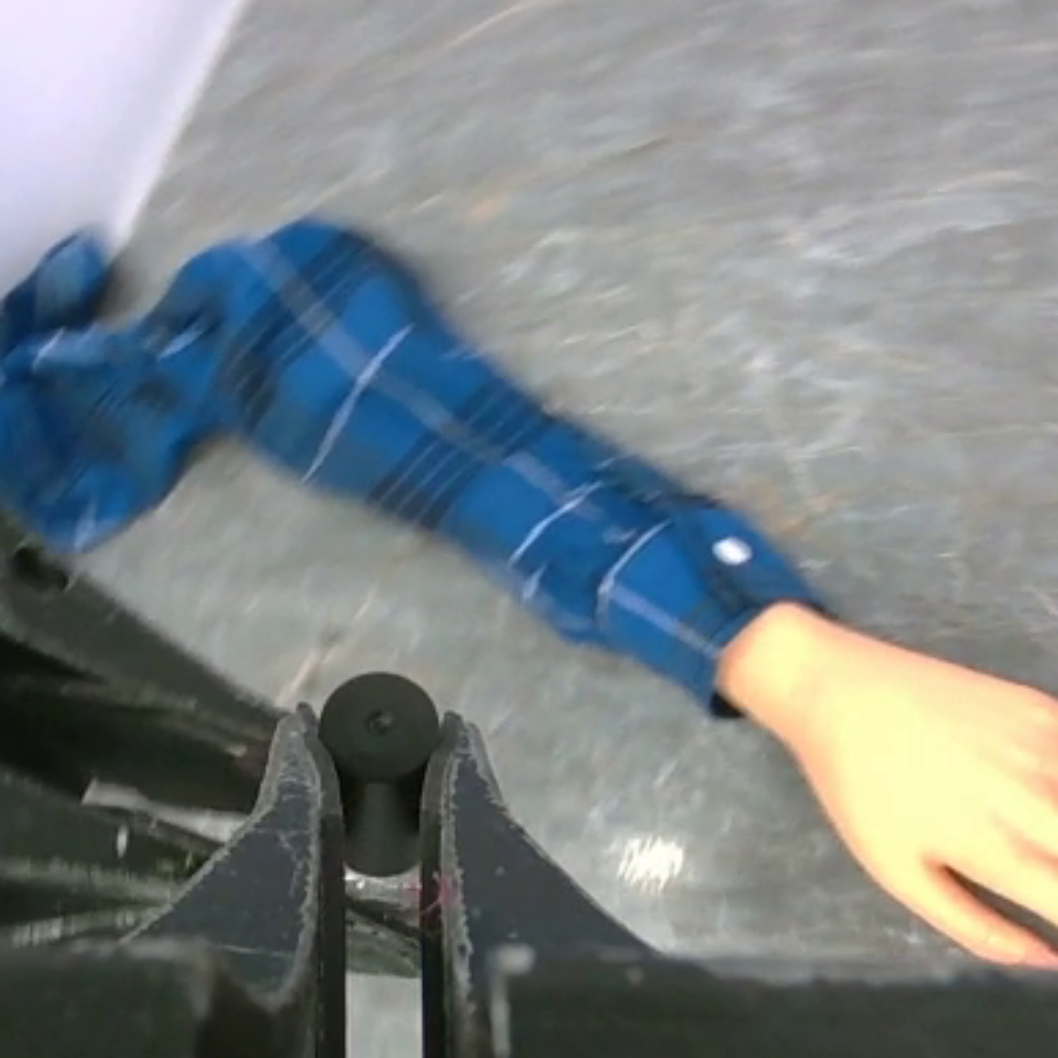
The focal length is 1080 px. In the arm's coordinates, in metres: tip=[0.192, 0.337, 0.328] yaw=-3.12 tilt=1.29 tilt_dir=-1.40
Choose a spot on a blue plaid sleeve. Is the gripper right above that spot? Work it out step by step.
Blue plaid sleeve: at (297, 343)
Where the gripper would land: (392, 749)
Offset right in the picture ≈ -0.182 m
Offset up in the picture ≈ 0.283 m
Picture right, in the arm's axes = (cos(yaw), sin(yaw)) = (cos(-3.12), sin(-3.12)) = (-1.000, -0.022)
Picture up, in the arm's axes = (-sin(yaw), cos(yaw)) = (0.022, -1.000)
Move = offset right × picture right + offset up × picture up = -0.182 × (-1.000, -0.022) + 0.283 × (0.022, -1.000) = (0.188, -0.279) m
New position = tip + move = (0.192, 0.337) + (0.188, -0.279) = (0.380, 0.058) m
Distance to move = √(0.188² + (-0.279)²) = 0.336 m
Lined up (within 0.02 m)? 0.336 ≥ 0.02, so no
